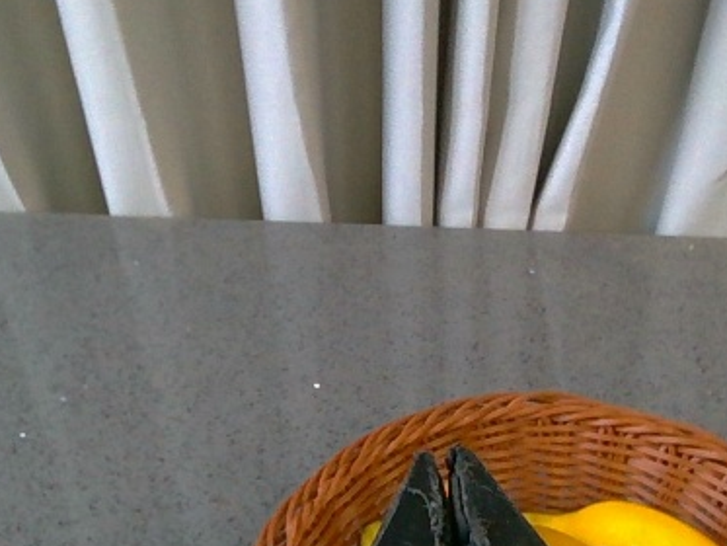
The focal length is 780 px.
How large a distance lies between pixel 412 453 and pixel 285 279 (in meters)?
0.264

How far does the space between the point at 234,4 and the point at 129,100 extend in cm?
11.1

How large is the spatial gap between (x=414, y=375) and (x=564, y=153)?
0.224m

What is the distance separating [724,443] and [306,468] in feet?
0.681

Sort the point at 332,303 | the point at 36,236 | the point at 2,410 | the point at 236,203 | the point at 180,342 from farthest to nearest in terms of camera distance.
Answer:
1. the point at 236,203
2. the point at 36,236
3. the point at 332,303
4. the point at 180,342
5. the point at 2,410

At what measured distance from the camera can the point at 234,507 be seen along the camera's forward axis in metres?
0.392

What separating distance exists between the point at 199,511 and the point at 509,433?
0.531 ft

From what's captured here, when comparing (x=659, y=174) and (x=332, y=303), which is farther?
(x=659, y=174)

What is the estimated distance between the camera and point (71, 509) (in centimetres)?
39.3

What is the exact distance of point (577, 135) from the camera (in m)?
0.575

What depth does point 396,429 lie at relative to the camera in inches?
13.60

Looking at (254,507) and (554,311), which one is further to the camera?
(554,311)

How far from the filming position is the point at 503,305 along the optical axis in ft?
1.797

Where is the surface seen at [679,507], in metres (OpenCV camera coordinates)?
(0.137, 0.102, 0.329)

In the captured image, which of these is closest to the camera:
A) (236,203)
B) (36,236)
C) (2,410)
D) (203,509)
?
(203,509)

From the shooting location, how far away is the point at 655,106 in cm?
58.2

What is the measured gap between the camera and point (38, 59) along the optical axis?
643 millimetres

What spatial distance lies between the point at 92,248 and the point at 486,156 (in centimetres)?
32.2

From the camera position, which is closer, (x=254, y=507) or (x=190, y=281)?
(x=254, y=507)

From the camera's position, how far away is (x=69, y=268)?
0.603 metres

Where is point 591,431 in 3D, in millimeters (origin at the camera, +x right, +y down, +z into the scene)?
(103, 72, 346)

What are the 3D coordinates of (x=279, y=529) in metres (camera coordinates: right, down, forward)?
(-0.033, 0.100, 0.301)

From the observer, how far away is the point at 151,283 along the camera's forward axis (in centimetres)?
58.2
